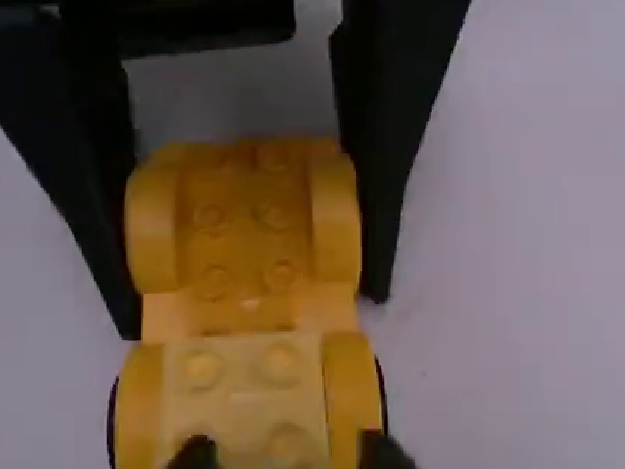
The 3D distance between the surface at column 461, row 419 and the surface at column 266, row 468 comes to 6.3 cm.
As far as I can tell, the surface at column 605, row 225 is 17.1 cm from the camera.
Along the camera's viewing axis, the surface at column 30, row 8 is 10.5 cm out.
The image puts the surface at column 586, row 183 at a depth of 17.7 cm.
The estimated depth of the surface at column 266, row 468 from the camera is 10.7 cm.
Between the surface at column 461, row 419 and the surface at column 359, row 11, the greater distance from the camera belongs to the surface at column 461, row 419.
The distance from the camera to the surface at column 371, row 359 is 12.3 cm.
